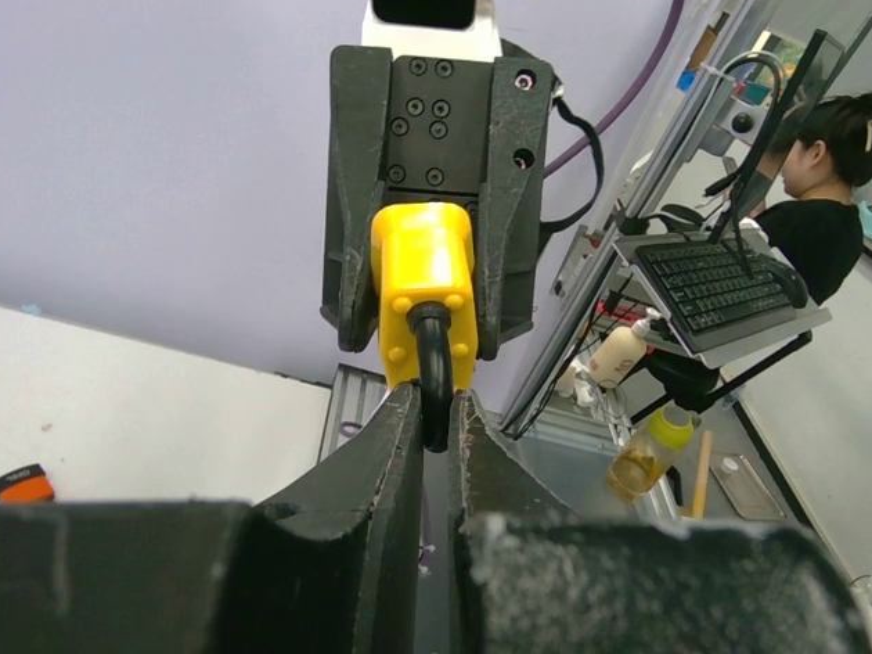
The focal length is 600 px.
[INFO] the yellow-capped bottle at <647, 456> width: 2.7 inches
